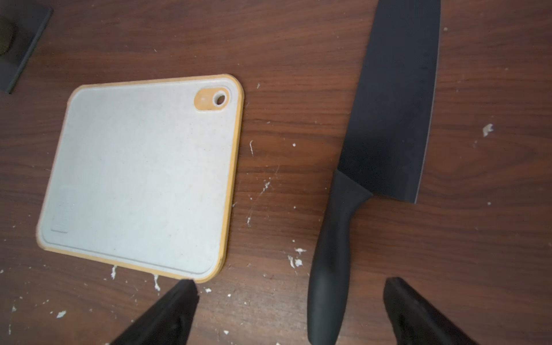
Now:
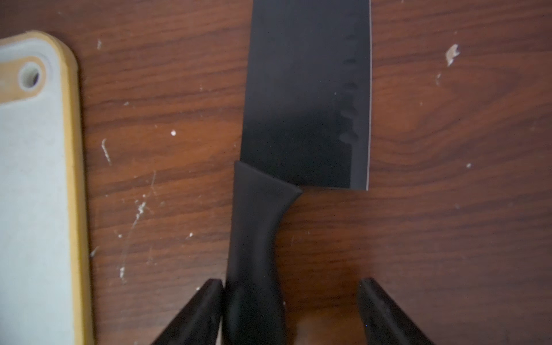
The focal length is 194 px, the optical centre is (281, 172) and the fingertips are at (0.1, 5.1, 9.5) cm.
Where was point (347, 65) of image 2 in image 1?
[413, 125]
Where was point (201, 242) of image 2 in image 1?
[300, 213]
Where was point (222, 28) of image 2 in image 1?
[334, 88]
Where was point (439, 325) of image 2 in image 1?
[451, 303]
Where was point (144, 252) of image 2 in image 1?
[264, 211]
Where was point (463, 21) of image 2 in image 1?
[499, 110]
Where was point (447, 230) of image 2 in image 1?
[467, 242]
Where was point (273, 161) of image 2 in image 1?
[358, 173]
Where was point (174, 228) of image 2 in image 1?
[285, 201]
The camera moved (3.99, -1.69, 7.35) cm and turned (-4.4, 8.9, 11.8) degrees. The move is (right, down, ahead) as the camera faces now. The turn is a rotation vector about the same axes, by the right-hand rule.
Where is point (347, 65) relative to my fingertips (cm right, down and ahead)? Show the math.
Match in image 1: (413, 125)
Lens distortion: small, but non-square pixels can throw off triangulation
Depth by eye ≈ 10.7 cm
Right of the camera ≈ 3.6 cm
Down from the camera ≈ -5.5 cm
Offset = (right, down, depth) − fingertips = (3.6, -5.5, 10.7) − (0.1, 5.1, 9.5) = (3.5, -10.6, 1.2) cm
Between the fingers? no
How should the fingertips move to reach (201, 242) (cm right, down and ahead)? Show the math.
Match in image 1: (300, 213)
Lens distortion: small
Corrected for the turn = (300, 213) rotated by (4.4, -8.9, -11.8) degrees = (276, 196)
Shift in x = 276 − 201 = 75 px
Pixels from centre = 276 − 281 = -5 px
Depth = (focal length × move right − pixels from centre × move ahead) ÷ shift = (194 × 3.99 − (-5) × 7.35) ÷ 75 = (774.06 − (-36.75)) ÷ 75 = 810.81 ÷ 75 = 10.8 cm
Right of the camera ≈ -4.5 cm
Down from the camera ≈ 3.7 cm
Offset = (right, down, depth) − fingertips = (-4.5, 3.7, 10.8) − (0.1, 5.1, 9.5) = (-4.6, -1.4, 1.3) cm
Between the fingers? no
